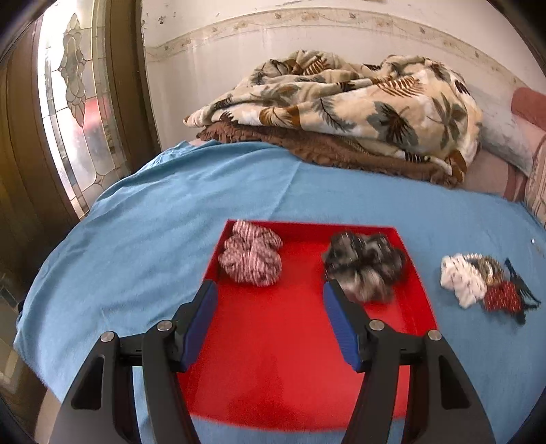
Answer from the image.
Q1. Depth to point column 212, row 223, please. I need it in m. Return JSON.
A1. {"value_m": 0.328}

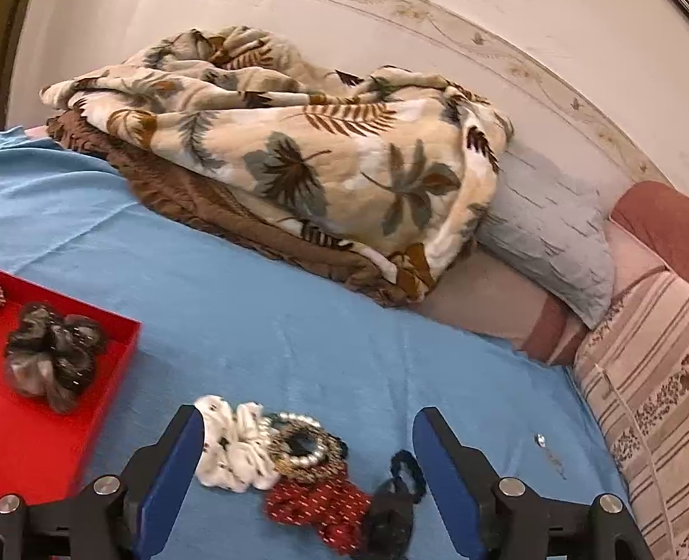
Q2. Depth to point column 585, row 269, please. I need it in m. Return JSON.
A2. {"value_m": 0.599}

